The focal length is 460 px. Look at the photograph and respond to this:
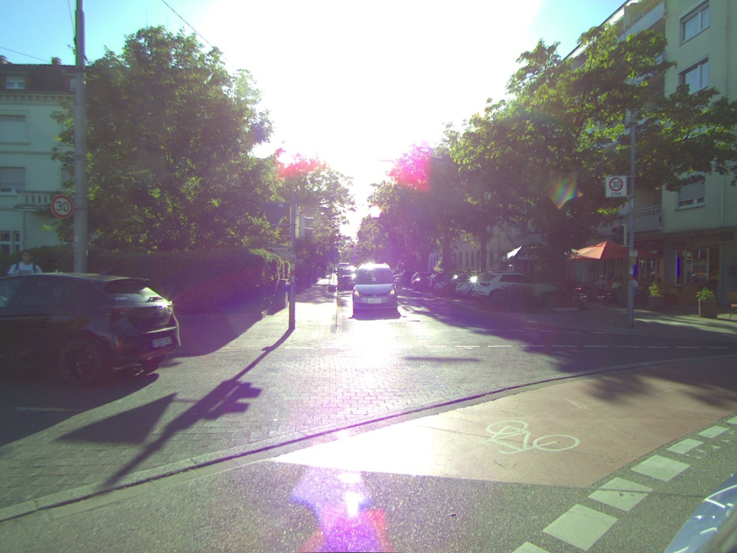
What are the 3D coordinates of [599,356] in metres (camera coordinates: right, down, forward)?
(4.05, 1.36, 8.22)

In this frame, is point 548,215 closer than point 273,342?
No

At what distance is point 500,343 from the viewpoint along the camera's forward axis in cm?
976

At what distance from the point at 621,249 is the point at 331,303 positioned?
15.4 metres

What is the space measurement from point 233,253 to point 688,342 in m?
11.4

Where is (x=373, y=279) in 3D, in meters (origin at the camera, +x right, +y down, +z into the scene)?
(0.18, 0.13, 19.64)

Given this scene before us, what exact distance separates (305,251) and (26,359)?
4962 centimetres

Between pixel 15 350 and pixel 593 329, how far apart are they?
502 inches

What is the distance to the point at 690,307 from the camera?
62.1 feet

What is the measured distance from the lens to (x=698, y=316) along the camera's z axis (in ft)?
51.3

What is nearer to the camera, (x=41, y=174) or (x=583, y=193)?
(x=583, y=193)

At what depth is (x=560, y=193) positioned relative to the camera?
17.1 m

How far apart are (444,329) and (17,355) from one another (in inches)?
352

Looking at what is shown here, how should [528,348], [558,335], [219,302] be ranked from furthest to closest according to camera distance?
[219,302] → [558,335] → [528,348]

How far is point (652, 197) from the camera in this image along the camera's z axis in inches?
1093

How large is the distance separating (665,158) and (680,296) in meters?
9.48

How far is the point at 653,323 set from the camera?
541 inches

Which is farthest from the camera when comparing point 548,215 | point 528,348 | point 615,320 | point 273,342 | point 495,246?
point 495,246

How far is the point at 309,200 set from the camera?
5019 cm

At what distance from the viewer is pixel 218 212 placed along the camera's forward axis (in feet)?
58.7

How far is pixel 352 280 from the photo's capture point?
18596 millimetres

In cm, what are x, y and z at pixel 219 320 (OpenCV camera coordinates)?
(-418, 117, 1265)

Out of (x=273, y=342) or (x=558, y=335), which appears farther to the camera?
(x=558, y=335)
